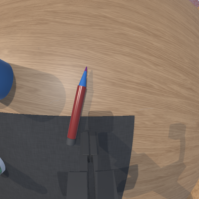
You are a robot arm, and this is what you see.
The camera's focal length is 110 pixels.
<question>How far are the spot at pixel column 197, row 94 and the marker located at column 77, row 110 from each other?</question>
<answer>It's about 12 inches.</answer>
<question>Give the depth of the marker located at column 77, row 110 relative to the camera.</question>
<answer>Looks like 6 inches.</answer>
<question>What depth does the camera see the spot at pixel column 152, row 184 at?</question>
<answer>Roughly 7 inches from the viewpoint.</answer>
